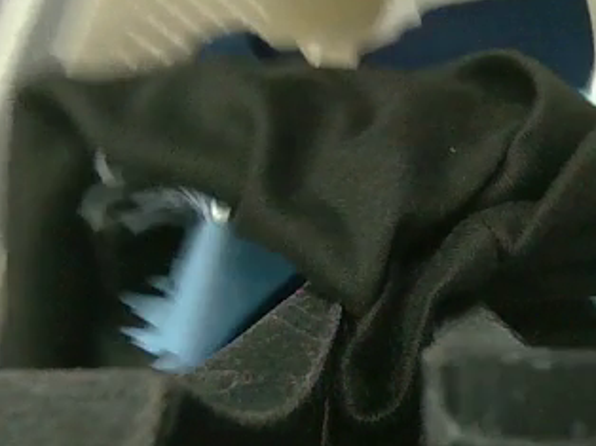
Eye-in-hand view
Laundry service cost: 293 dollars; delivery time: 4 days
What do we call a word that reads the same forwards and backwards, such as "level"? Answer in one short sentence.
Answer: It is called a palindrome.
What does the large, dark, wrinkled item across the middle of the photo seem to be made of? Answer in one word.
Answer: Fabric
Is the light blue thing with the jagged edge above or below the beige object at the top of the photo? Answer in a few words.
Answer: Below the beige object.
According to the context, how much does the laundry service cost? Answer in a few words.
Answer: 293 dollars
How far is the t-shirt at (x=437, y=183) from me, looking through this camera? Answer in millimeters.
Answer: 117 mm from the camera.
Find the real distance, not the image one, between point (x=310, y=312) and the t-shirt at (x=437, y=183). Answer in millimeters.
Answer: Somewhere around 31 mm.
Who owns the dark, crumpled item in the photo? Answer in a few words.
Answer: Can't tell from the photo.
